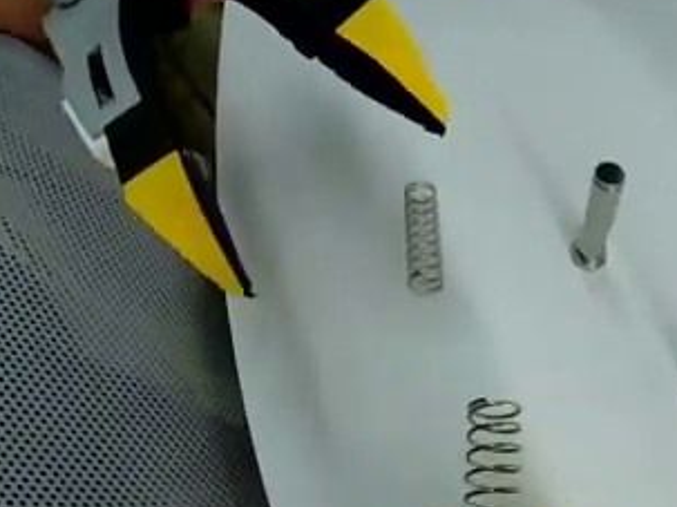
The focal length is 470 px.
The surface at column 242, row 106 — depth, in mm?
324mm
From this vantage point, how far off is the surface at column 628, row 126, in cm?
21.8cm
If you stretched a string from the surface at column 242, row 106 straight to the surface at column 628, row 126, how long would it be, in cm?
25.1cm
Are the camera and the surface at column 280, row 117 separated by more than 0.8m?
No
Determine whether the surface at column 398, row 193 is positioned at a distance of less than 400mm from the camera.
Yes
